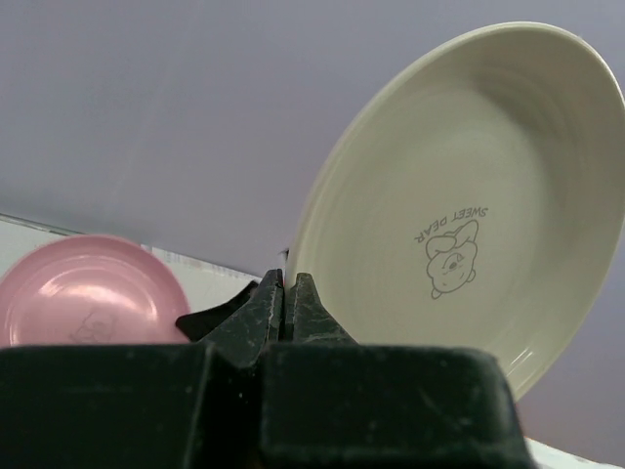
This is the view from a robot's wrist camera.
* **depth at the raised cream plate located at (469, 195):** 18.1 centimetres
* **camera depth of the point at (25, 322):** 50.1 centimetres
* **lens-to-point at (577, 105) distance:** 17.2 centimetres
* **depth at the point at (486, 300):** 21.2 centimetres
